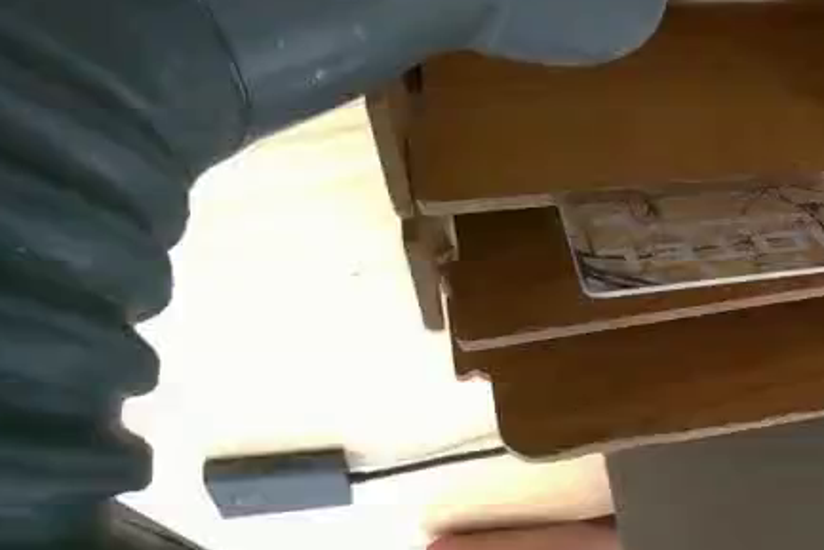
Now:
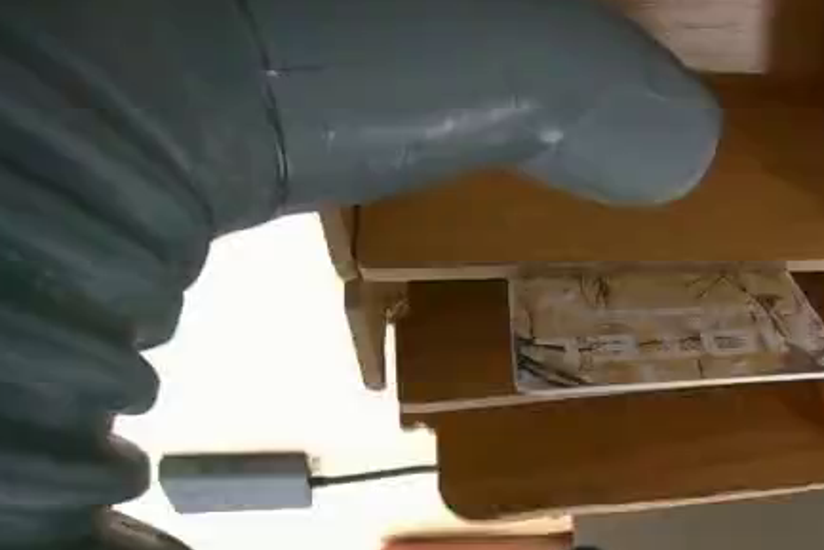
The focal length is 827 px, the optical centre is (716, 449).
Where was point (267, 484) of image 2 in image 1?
[307, 483]
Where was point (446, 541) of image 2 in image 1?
[493, 532]
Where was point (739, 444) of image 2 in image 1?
[785, 369]
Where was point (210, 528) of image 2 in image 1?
[251, 531]
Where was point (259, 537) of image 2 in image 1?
[302, 539]
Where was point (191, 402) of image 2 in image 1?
[232, 402]
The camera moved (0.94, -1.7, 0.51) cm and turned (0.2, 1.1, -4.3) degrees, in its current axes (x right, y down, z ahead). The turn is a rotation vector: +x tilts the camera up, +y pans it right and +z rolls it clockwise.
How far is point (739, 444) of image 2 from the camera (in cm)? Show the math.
Match in image 1: (785, 369)
Lens distortion: small
Without the rotation = (785, 369) rotated by (-0.2, -1.1, 4.3) degrees = (775, 377)
Shift in y = 377 - 444 = -67 px
Pixels from centre = 377 - 449 = -72 px
Depth = (focal length × move down - pixels from centre × move ahead) / shift = (827 × (-1.7) - (-72) × 0.51) / (-67) = (-1405.9 - (-36.72)) / (-67) = -1369.18 / (-67) = 20.4 cm
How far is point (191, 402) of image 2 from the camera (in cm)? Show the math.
Match in image 1: (232, 402)
Lens distortion: small
Without the rotation = (232, 402) rotated by (-0.2, -1.1, 4.3) degrees = (215, 367)
Shift in y = 367 - 402 = -35 px
Pixels from centre = 367 - 449 = -82 px
Depth = (focal length × move down - pixels from centre × move ahead) / shift = (827 × (-1.7) - (-82) × 0.51) / (-35) = (-1405.9 - (-41.82)) / (-35) = -1364.08 / (-35) = 39.0 cm
